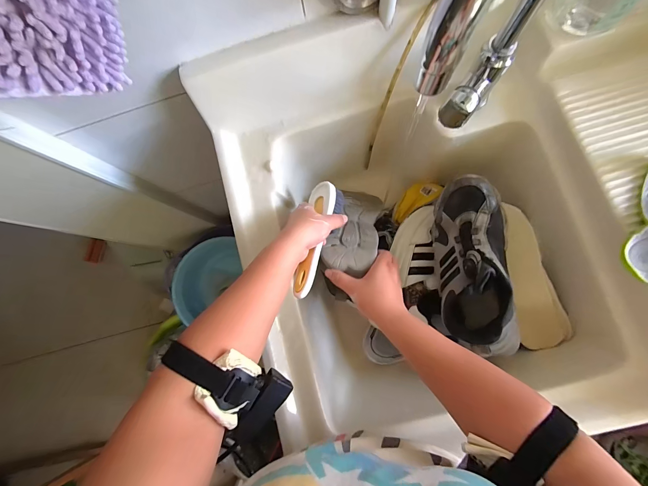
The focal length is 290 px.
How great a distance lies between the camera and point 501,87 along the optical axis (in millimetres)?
425

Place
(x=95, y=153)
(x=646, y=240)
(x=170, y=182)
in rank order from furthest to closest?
1. (x=170, y=182)
2. (x=95, y=153)
3. (x=646, y=240)

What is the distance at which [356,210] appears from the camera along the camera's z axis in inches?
20.52

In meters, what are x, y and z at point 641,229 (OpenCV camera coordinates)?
(0.374, -0.016, 0.335)

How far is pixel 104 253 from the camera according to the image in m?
1.25

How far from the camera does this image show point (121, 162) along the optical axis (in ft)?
1.88

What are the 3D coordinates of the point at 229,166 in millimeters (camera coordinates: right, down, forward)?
(-146, -119, 443)

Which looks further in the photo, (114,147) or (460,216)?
(114,147)

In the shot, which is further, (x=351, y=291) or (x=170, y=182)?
(x=170, y=182)

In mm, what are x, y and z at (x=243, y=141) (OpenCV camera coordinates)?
(-128, -162, 454)

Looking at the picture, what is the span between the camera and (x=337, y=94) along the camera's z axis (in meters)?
0.44

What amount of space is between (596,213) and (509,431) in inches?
11.83

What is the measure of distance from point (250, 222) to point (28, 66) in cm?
26.1

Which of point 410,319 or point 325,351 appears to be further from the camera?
point 325,351

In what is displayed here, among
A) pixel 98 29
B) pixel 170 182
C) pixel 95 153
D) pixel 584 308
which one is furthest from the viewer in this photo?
pixel 170 182

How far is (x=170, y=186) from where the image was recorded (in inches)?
27.59

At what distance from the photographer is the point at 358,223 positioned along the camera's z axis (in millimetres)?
479

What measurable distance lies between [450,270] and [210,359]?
353 millimetres

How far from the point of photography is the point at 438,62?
6.40 inches

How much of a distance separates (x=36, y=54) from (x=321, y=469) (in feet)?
1.32

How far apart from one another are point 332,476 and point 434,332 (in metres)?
0.17

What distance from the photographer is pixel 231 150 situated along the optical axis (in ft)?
1.48

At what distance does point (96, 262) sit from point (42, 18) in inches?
53.19
